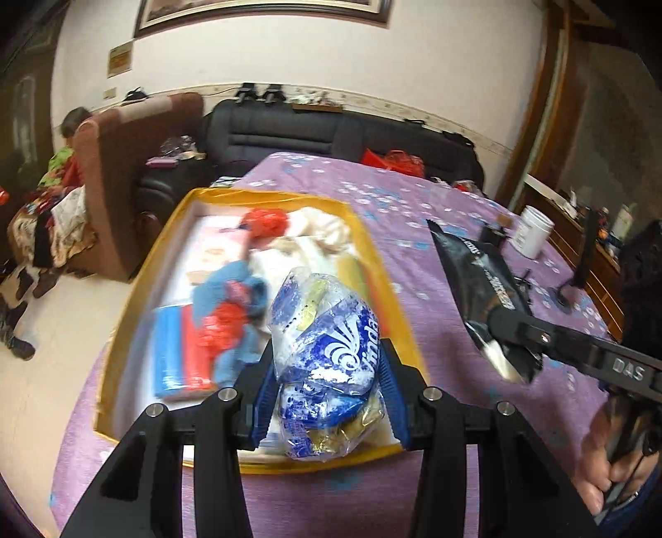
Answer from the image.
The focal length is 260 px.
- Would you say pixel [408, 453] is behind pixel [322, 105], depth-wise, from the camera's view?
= No.
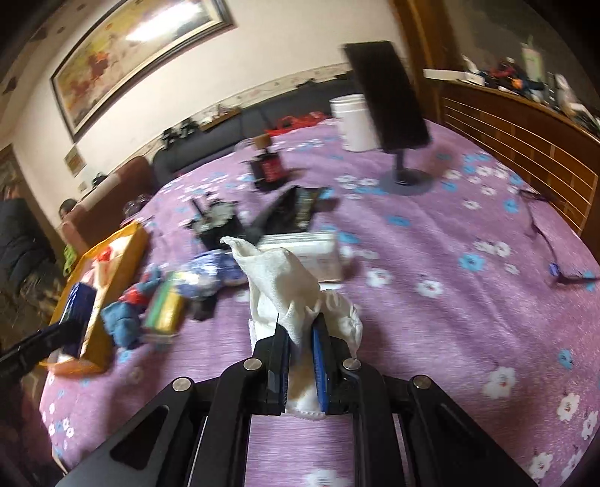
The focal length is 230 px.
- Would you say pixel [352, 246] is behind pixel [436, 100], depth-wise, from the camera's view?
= No.
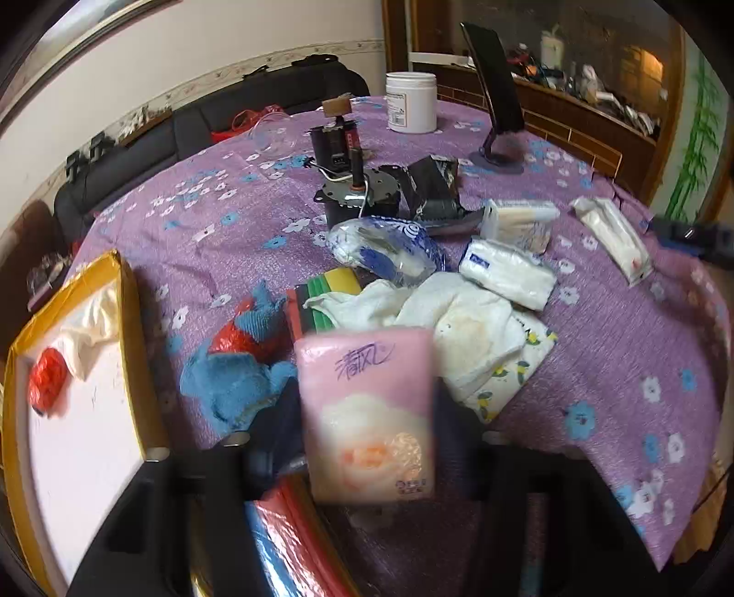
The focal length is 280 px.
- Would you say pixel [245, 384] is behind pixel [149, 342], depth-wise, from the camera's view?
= No.
